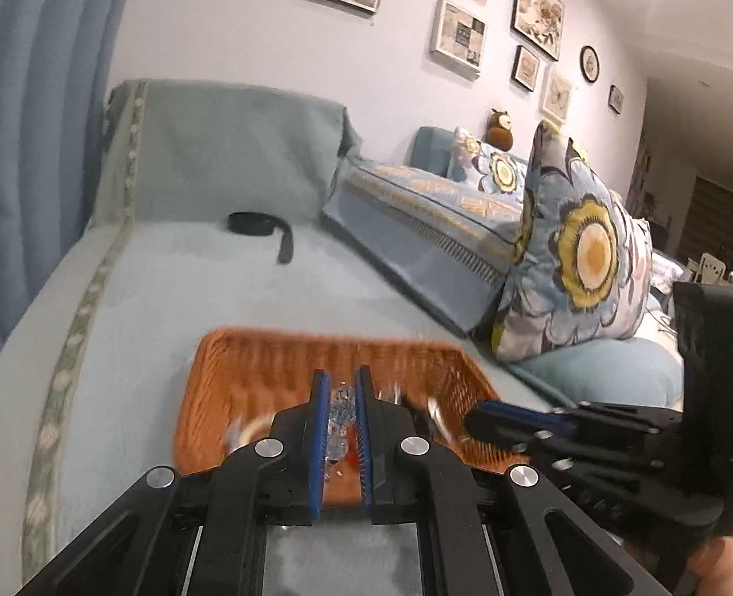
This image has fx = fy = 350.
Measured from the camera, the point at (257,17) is 35.6 inches away.
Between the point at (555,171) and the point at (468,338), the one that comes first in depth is the point at (555,171).
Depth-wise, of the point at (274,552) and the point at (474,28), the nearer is the point at (274,552).
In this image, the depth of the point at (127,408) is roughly 11.0 inches.
